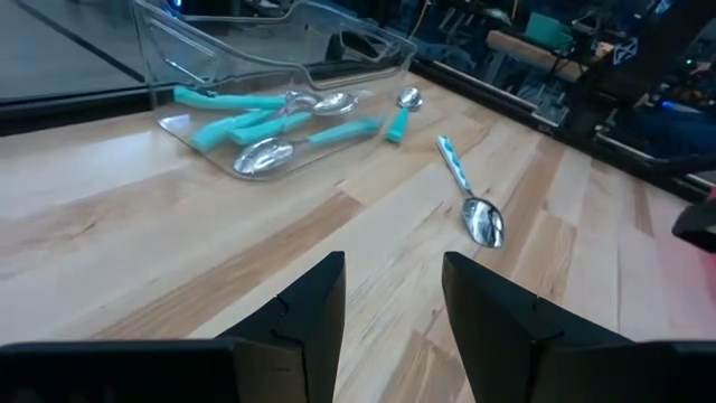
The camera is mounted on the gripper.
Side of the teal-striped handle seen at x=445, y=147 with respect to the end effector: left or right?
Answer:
Right.
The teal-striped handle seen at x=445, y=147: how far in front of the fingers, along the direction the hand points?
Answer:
About 36.3 centimetres.
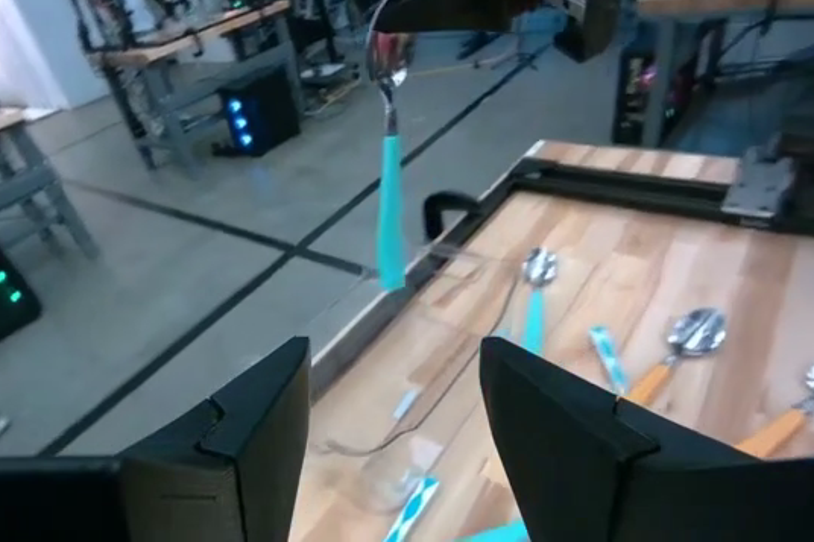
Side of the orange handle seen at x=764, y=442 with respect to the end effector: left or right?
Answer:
Right.
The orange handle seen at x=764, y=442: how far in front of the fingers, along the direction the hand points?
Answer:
About 22.9 centimetres.
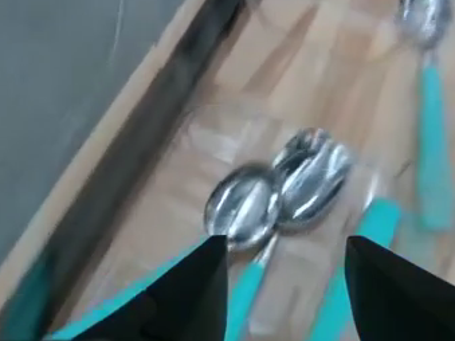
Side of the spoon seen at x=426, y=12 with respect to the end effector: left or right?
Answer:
Right.
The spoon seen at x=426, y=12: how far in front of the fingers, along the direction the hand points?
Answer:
About 21.7 centimetres.
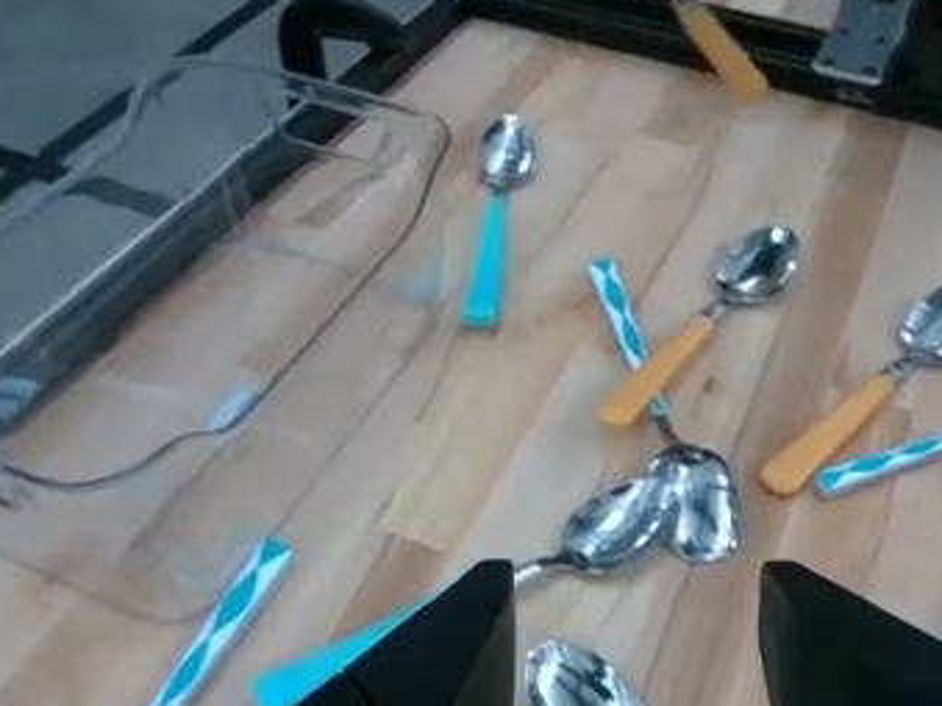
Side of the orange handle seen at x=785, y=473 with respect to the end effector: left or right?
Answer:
Right.
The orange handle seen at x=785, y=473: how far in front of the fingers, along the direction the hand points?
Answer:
About 30.2 centimetres.
